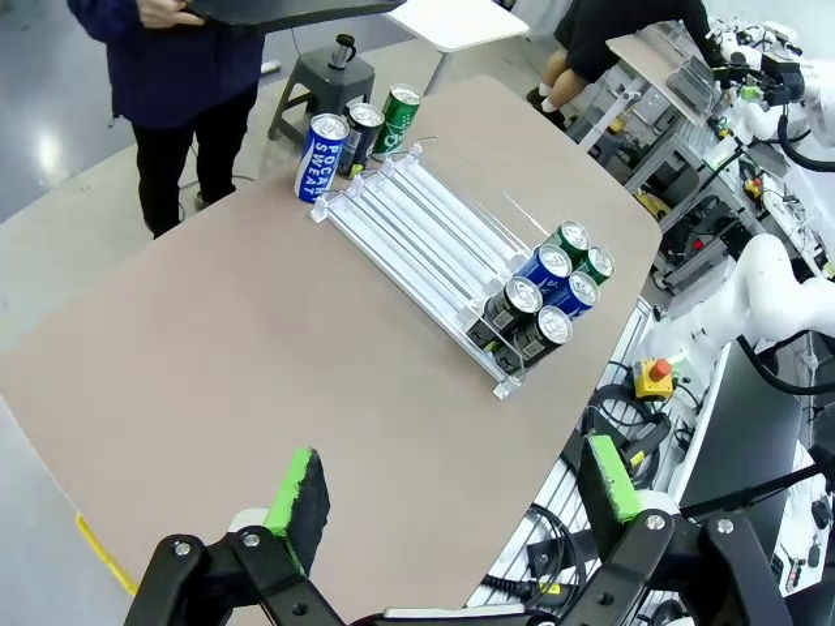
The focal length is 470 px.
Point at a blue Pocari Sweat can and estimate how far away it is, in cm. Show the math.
Pixel: (549, 268)
Endpoints: (531, 256), (564, 283)
Size in the image = sqrt((564 - 531)^2 + (283 - 256)^2) = 43 px
True size: about 5.7 cm
Depth = focal length * true size / size in the image = 470 * 5.7 / 43 = 62.3 cm
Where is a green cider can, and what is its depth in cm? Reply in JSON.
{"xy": [405, 101], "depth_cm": 65.9}
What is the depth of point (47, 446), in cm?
39.4
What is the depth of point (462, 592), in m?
0.497
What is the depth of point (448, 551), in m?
0.515
